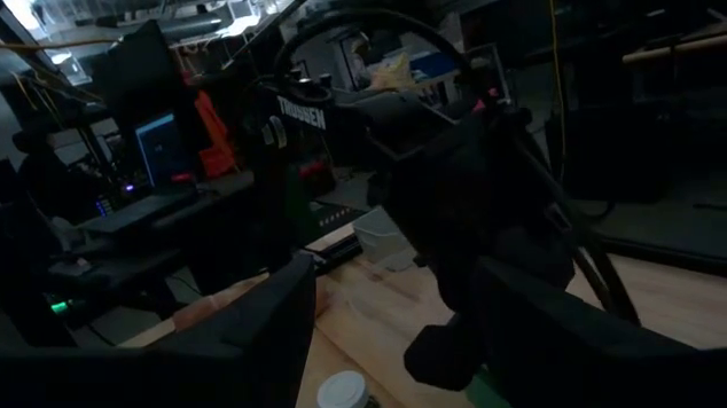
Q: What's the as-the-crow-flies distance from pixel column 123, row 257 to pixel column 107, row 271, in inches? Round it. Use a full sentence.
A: The Euclidean distance from pixel column 123, row 257 to pixel column 107, row 271 measures 4 inches.
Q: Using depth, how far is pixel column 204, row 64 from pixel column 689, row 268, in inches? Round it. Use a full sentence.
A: As the crow flies, pixel column 204, row 64 to pixel column 689, row 268 is 226 inches.
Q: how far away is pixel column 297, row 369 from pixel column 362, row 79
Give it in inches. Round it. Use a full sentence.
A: Taking depth into account, pixel column 362, row 79 and pixel column 297, row 369 are 145 inches apart.
